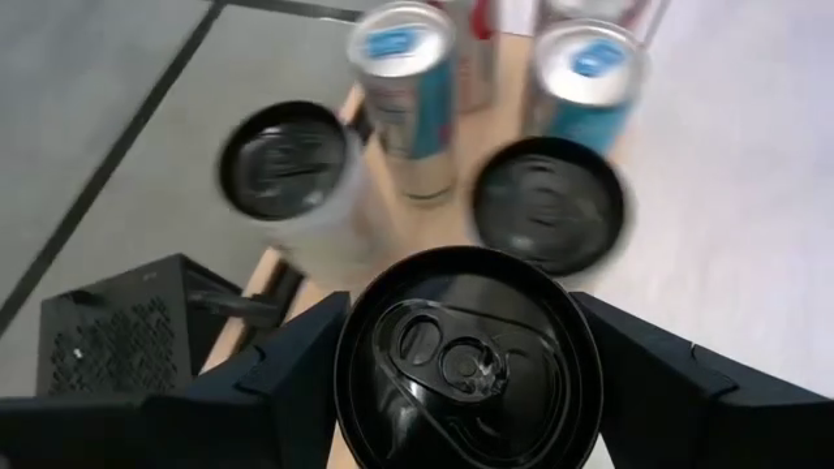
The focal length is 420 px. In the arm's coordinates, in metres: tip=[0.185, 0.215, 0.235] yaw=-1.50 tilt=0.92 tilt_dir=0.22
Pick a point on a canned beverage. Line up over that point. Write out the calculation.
Canned beverage: at (465, 369)
Going straight down, the gripper lands at: (459, 312)
Gap right in the picture ~ 0.003 m
Gap up in the picture ~ -0.019 m
Picture right, in the arm's axes = (cos(yaw), sin(yaw)) = (cos(-1.50), sin(-1.50)) = (0.071, -0.997)
Picture up, in the arm's axes = (-sin(yaw), cos(yaw)) = (0.997, 0.071)
Move = gap right * picture right + gap up * picture up = 0.003 * (0.071, -0.997) + (-0.019) * (0.997, 0.071) = (-0.019, -0.004) m
Goal = tip + move = (0.185, 0.215) + (-0.019, -0.004) = (0.166, 0.211) m
Distance to move = sqrt((-0.019)**2 + (-0.004)**2) = 0.019 m
Already lined up (within 0.02 m)? 0.019 < 0.02, so yes
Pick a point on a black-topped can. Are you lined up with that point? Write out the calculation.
Black-topped can: at (547, 206)
Going straight down, the gripper lands at: (459, 312)
Gap right in the picture ~ 0.030 m
Gap up in the picture ~ 0.046 m
Picture right, in the arm's axes = (cos(yaw), sin(yaw)) = (cos(-1.50), sin(-1.50)) = (0.071, -0.997)
Picture up, in the arm's axes = (-sin(yaw), cos(yaw)) = (0.997, 0.071)
Move = gap right * picture right + gap up * picture up = 0.030 * (0.071, -0.997) + 0.046 * (0.997, 0.071) = (0.048, -0.027) m
Goal = tip + move = (0.185, 0.215) + (0.048, -0.027) = (0.233, 0.188) m
Distance to move = sqrt(0.048**2 + (-0.027)**2) = 0.055 m
Lined up (within 0.02 m)? 0.055 >= 0.02, so no
